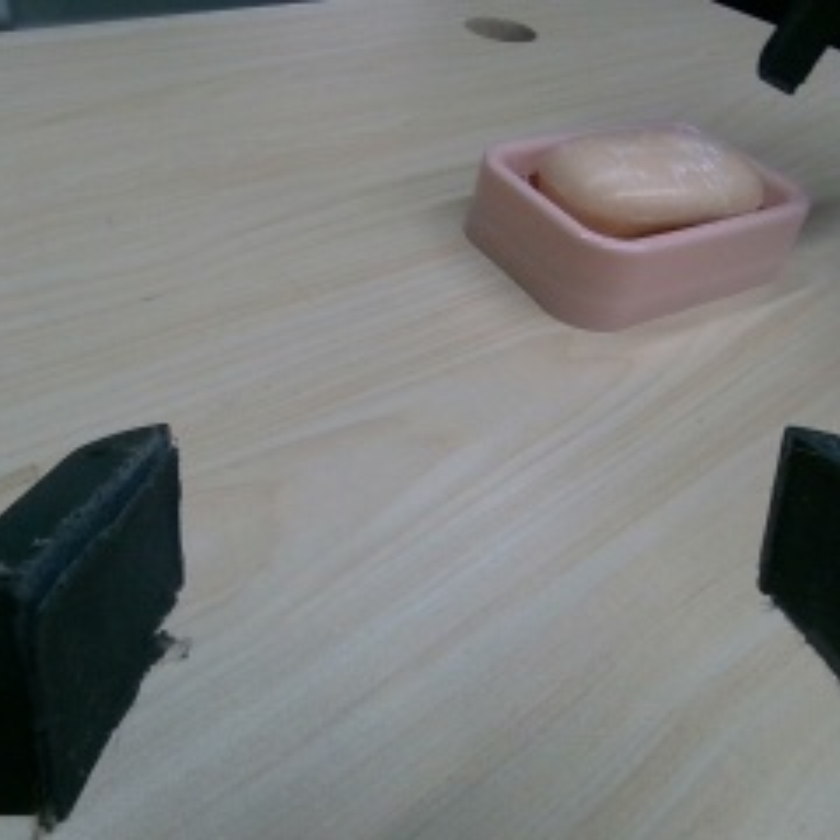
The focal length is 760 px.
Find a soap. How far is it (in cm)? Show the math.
Pixel: (649, 176)
Opposite edges: (545, 194), (754, 172)
Size in pixels = sqrt((754 - 545)^2 + (194 - 172)^2) = 210 px
Real size ≈ 8.3 cm
Depth = focal length * real size / size in pixels = 760 * 8.3 / 210 = 30.0 cm
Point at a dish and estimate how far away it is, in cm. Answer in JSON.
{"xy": [635, 250], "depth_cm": 25.6}
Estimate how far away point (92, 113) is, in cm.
34.1
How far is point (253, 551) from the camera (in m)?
0.190
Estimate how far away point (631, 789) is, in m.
0.160
